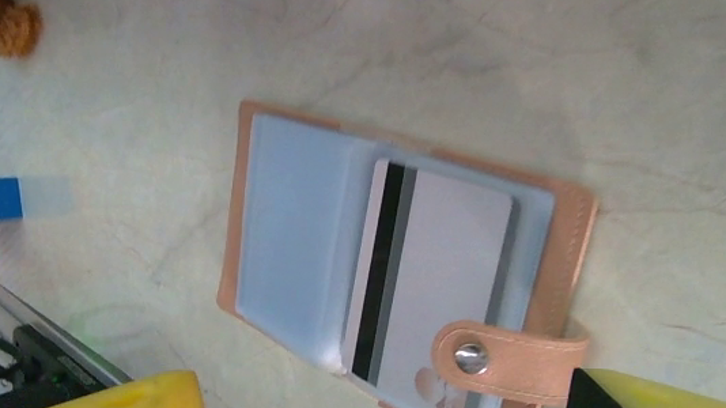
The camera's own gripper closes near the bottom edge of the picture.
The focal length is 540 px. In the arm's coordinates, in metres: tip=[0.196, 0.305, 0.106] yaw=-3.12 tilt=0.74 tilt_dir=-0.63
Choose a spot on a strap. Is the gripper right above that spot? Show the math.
Strap: at (513, 355)
Spot straight below the gripper: (553, 299)
Offset right in the picture: about -0.005 m
Offset up in the picture: about -0.013 m
Picture right, in the arm's axes = (cos(yaw), sin(yaw)) = (cos(-3.12), sin(-3.12)) = (-1.000, -0.022)
Picture up, in the arm's axes = (-sin(yaw), cos(yaw)) = (0.022, -1.000)
Move = offset right * picture right + offset up * picture up = -0.005 * (-1.000, -0.022) + (-0.013) * (0.022, -1.000) = (0.005, 0.013) m
Target = tip + move = (0.196, 0.305) + (0.005, 0.013) = (0.201, 0.318) m
Distance to move = sqrt(0.005^2 + 0.013^2) = 0.014 m
Lined up (within 0.02 m)? 0.014 < 0.02, so yes
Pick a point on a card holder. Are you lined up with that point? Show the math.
Card holder: at (397, 283)
Spot straight below the gripper: (553, 299)
Offset right in the picture: about -0.056 m
Offset up in the picture: about -0.001 m
Picture right, in the arm's axes = (cos(yaw), sin(yaw)) = (cos(-3.12), sin(-3.12)) = (-1.000, -0.022)
Picture up, in the arm's axes = (-sin(yaw), cos(yaw)) = (0.022, -1.000)
Move = offset right * picture right + offset up * picture up = -0.056 * (-1.000, -0.022) + (-0.001) * (0.022, -1.000) = (0.056, 0.002) m
Target = tip + move = (0.196, 0.305) + (0.056, 0.002) = (0.252, 0.307) m
Distance to move = sqrt(0.056^2 + 0.002^2) = 0.056 m
Lined up (within 0.02 m)? 0.056 >= 0.02, so no
